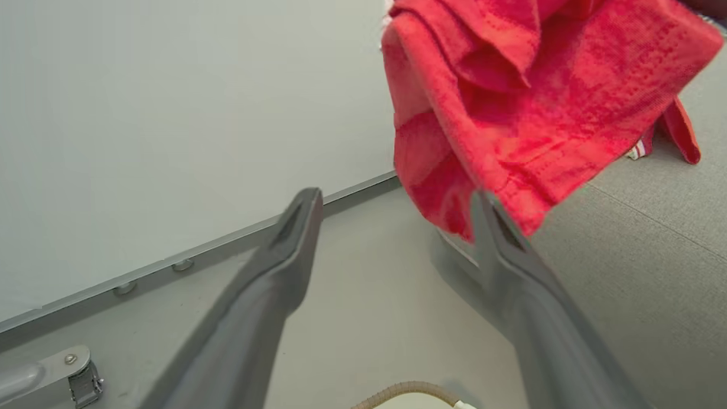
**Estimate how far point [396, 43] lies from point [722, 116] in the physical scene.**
65.6 centimeters.

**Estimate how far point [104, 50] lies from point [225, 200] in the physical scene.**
30.0 centimeters.

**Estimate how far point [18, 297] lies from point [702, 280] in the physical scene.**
89.6 centimeters.

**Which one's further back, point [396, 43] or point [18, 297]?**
Point [18, 297].

